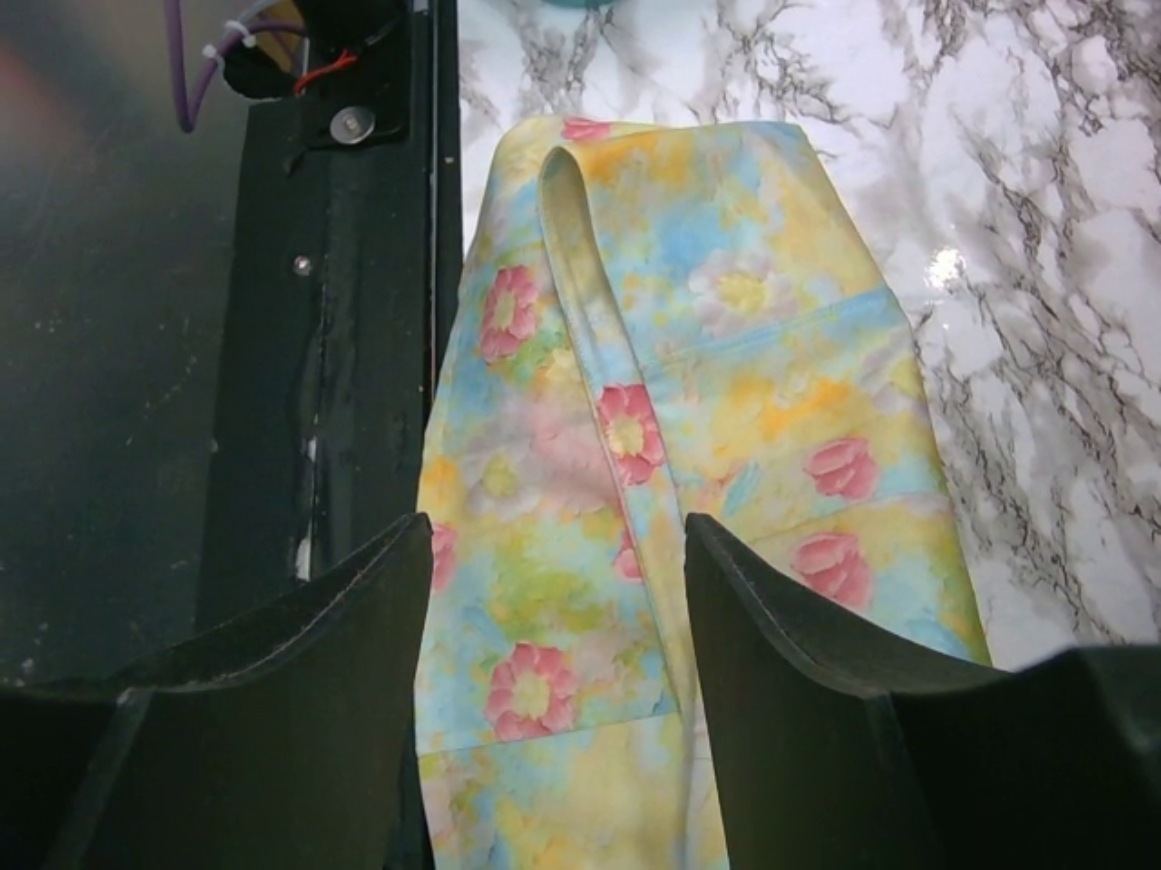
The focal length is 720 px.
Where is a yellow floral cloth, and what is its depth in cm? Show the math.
Position in the image: (682, 336)
Endpoints: (421, 493), (946, 493)
Span in the image = 946 - 421 = 525 px
Real span ≈ 24.5 cm
Distance from the camera = focal length * real span / span in the image = 720 * 24.5 / 525 = 33.6 cm
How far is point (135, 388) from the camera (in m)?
0.419
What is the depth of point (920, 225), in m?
0.379
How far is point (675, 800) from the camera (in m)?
0.309
